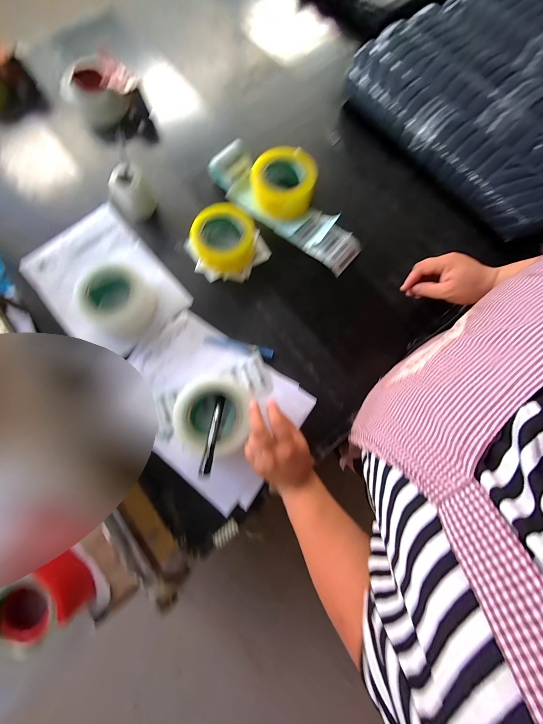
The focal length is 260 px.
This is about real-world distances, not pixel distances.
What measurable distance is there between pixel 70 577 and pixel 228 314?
443 millimetres

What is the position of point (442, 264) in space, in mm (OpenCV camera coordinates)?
(276, -157, 414)

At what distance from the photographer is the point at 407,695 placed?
0.179 metres

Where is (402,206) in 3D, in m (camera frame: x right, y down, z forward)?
(0.279, -0.329, 0.546)

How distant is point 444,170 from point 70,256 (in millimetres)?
767

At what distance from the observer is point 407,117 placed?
0.537 m

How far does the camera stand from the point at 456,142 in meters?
0.495

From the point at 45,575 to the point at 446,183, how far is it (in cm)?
93.3

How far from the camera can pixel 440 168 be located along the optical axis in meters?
0.526

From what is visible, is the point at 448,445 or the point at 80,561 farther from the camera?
the point at 80,561

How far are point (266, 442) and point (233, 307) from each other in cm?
26.5

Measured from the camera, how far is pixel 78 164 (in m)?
0.618

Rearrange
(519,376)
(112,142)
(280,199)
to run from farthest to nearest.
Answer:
(112,142)
(280,199)
(519,376)

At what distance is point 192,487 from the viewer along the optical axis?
16.80 inches

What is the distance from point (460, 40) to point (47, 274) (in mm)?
996

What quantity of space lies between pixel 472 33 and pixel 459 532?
96.9 cm

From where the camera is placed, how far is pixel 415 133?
0.536m

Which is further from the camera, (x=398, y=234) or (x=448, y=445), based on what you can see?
(x=398, y=234)

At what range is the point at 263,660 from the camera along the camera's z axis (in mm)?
1228

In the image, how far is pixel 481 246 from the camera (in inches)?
20.68

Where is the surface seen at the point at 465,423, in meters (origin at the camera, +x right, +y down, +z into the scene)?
(0.154, 0.049, 0.205)

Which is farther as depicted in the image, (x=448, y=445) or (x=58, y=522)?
(x=58, y=522)

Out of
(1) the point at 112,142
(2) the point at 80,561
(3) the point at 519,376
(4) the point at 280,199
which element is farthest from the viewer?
(1) the point at 112,142
